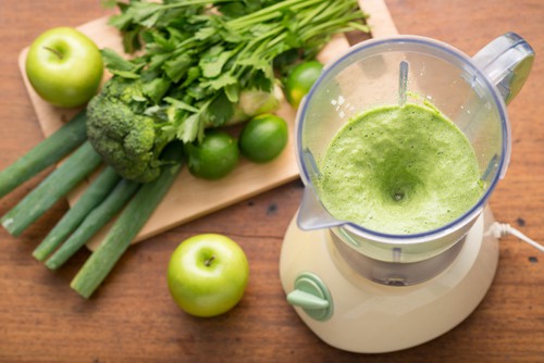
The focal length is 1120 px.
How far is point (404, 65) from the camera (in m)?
0.909
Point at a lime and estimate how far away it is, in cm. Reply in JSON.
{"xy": [212, 155], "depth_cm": 106.5}
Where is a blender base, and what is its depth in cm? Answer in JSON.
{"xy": [388, 303], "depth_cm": 98.1}
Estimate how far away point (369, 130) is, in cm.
90.3
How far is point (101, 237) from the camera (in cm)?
111.2
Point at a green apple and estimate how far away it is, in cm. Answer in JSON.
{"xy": [208, 274], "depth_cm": 104.6}
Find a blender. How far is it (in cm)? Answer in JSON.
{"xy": [382, 263], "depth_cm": 93.1}
